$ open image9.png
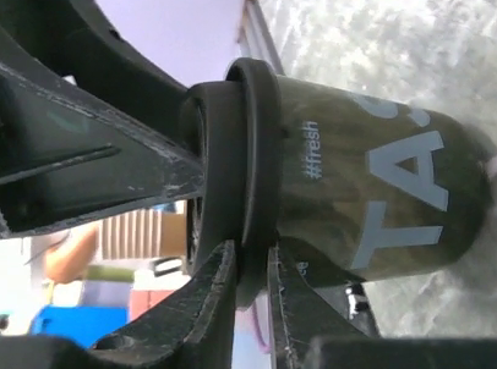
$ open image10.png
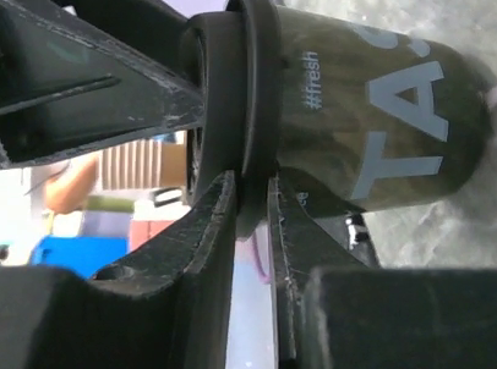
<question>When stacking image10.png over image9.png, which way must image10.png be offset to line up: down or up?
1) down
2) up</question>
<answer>1</answer>
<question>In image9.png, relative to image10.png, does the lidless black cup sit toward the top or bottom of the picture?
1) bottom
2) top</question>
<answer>1</answer>
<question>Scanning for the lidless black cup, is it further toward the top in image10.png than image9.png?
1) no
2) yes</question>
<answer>2</answer>
